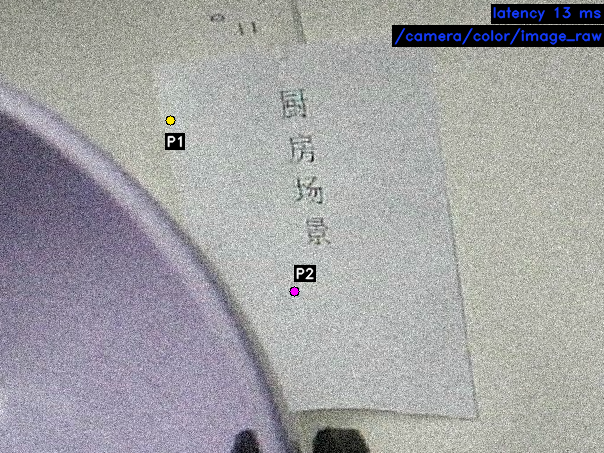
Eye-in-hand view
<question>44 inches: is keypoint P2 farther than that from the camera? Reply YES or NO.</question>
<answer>NO</answer>
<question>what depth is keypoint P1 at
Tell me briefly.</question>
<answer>27.7 inches or so.</answer>
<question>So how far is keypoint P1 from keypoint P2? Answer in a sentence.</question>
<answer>I get 6.6 inches.</answer>
